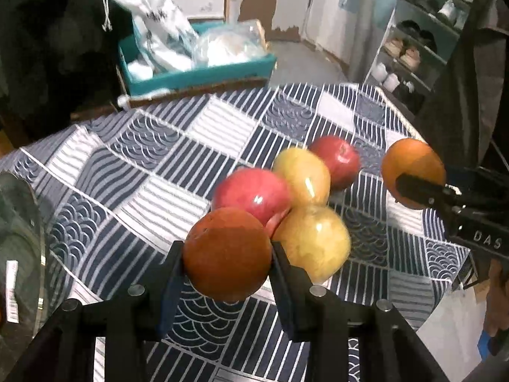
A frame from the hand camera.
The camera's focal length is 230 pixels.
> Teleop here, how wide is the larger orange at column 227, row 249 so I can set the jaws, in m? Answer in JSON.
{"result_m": 0.040}
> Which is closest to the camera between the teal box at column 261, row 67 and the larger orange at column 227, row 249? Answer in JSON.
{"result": "larger orange"}
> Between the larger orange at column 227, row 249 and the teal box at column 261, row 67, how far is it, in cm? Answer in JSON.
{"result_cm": 50.8}
